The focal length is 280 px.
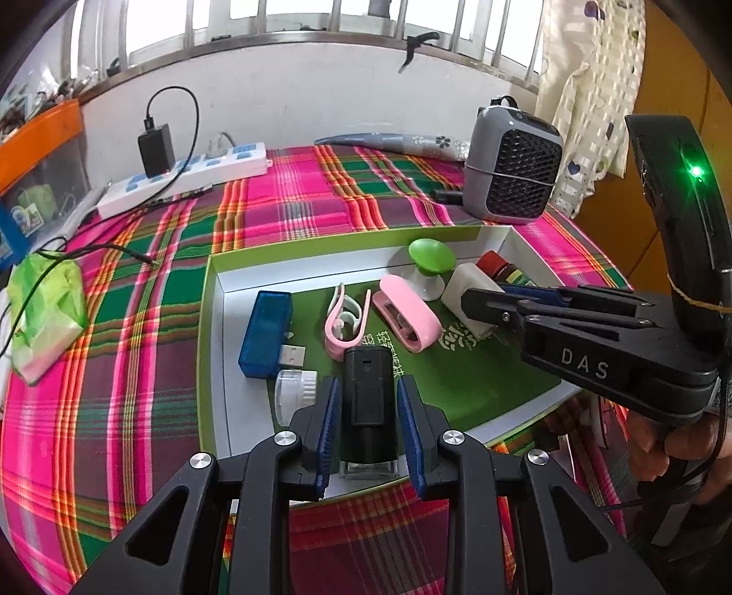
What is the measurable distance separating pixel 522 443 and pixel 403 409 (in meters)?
0.10

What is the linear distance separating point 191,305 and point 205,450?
0.389ft

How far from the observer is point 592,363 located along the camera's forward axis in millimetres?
66

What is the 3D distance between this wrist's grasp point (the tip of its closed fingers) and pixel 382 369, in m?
0.01

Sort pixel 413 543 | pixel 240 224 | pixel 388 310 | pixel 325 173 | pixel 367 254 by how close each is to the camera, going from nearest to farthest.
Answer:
pixel 413 543 → pixel 388 310 → pixel 367 254 → pixel 240 224 → pixel 325 173

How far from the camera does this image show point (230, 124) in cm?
40.9

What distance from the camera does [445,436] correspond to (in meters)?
0.08

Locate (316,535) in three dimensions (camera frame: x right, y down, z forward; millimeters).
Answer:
(-22, 103, 98)

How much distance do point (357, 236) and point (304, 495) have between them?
0.507ft

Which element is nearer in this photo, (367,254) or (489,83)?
(367,254)

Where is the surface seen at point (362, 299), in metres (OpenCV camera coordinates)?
(-0.002, -0.008, 0.189)

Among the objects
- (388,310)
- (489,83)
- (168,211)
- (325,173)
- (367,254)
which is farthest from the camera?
(489,83)

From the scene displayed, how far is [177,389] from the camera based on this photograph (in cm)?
13.4

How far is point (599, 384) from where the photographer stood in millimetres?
63

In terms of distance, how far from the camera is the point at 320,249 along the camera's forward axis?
0.18 m

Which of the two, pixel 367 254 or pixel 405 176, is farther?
pixel 405 176

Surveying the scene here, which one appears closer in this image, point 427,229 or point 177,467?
point 177,467

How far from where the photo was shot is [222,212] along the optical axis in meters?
0.25

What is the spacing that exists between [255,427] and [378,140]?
426 mm

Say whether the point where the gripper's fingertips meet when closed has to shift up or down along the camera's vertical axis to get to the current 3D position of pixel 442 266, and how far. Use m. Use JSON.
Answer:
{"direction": "up", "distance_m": 0.064}

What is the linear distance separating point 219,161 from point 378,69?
389 mm

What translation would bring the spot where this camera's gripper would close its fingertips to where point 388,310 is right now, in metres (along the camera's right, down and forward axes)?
(0.015, -0.035, 0.043)

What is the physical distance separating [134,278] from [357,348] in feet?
0.68

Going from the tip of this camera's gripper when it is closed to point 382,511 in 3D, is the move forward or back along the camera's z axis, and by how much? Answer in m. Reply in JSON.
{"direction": "back", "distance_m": 0.022}

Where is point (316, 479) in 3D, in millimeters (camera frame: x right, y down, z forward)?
(-13, 46, 67)

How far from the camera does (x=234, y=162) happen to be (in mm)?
287

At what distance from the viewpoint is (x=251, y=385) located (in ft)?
0.47
